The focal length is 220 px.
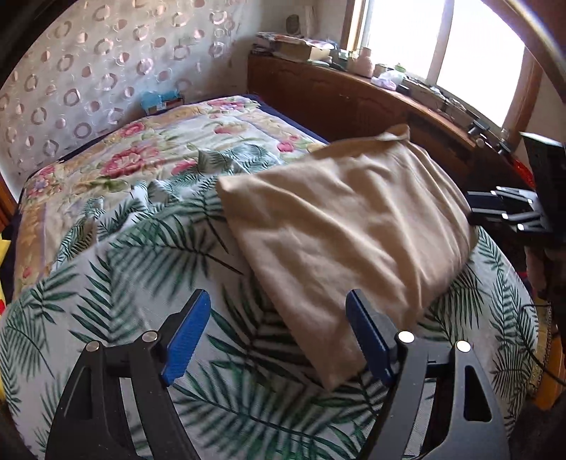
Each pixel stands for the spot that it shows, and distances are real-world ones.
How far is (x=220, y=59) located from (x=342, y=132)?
4.054 feet

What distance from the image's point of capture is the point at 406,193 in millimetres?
173

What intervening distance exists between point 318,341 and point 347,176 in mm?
135

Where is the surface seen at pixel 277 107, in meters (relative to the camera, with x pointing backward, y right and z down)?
(-1.621, -0.003, -1.106)

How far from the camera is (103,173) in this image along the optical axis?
2.047 ft

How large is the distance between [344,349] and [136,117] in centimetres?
195.1

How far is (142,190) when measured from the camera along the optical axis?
452 mm

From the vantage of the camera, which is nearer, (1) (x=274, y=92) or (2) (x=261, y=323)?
(2) (x=261, y=323)

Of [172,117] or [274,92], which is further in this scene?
[274,92]

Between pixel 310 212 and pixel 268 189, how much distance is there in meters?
0.036

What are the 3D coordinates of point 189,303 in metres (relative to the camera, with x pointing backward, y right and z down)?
(-0.094, -0.041, 0.031)

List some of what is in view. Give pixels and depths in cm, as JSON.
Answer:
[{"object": "palm-leaf bedspread", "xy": [149, 269], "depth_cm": 14.9}, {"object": "beige garment", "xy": [346, 226], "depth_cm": 15.1}]

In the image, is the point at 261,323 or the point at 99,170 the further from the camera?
the point at 99,170

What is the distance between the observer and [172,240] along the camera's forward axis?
0.168m

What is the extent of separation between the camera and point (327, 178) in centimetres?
17.4

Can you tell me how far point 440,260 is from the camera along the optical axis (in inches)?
5.53

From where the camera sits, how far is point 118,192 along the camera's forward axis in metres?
0.552

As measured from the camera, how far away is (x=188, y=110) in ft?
3.153
